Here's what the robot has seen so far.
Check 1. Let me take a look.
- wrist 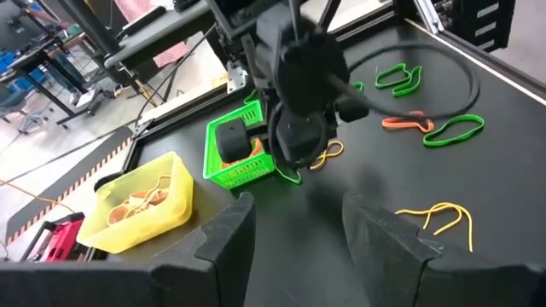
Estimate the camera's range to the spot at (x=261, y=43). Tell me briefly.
About 0.2 m from the camera.

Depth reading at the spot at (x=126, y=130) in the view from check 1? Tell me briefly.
Depth: 3.1 m.

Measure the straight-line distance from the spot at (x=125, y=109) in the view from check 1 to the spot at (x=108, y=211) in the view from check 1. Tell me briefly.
Best guess: 3.6 m.

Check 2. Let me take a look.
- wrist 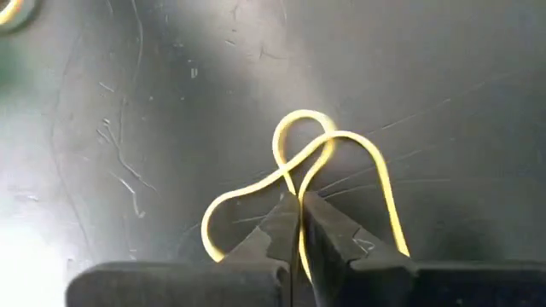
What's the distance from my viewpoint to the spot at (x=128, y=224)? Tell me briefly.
Roughly 0.1 m.

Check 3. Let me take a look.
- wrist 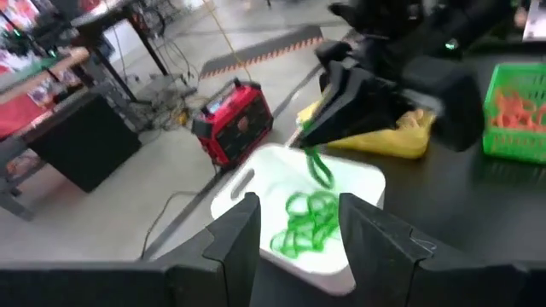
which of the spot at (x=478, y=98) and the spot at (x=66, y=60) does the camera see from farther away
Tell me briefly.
The spot at (x=66, y=60) sits farther back.

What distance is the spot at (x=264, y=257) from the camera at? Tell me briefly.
I'd estimate 0.4 m.

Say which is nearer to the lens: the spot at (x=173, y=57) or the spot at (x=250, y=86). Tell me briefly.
The spot at (x=250, y=86), I think.

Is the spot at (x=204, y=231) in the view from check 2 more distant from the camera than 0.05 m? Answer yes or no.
yes

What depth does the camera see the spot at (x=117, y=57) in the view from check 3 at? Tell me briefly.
About 3.4 m.

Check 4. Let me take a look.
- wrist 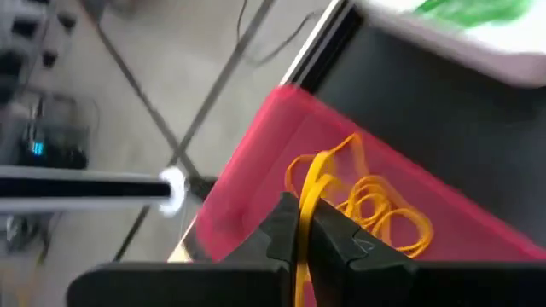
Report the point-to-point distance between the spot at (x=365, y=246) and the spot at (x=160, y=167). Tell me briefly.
roughly 2.0 m

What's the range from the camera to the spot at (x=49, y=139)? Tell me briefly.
It's 2.5 m away.

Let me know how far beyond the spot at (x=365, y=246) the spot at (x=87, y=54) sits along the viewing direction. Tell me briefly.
Roughly 2.8 m farther from the camera.

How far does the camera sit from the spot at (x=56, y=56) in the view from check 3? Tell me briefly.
The depth is 2.3 m.

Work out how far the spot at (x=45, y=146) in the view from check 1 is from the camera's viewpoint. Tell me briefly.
That's 4.0 m.

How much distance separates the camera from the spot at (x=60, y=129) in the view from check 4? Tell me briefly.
Around 2.5 m.

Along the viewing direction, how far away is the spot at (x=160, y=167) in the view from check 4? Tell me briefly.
Looks like 1.9 m.

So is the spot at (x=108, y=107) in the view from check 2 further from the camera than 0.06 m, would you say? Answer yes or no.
yes

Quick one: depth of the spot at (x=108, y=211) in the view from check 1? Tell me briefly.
The spot at (x=108, y=211) in the view from check 1 sits about 0.5 m away.

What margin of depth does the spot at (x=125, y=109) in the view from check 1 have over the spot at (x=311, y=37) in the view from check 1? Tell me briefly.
Just about 3.4 m.

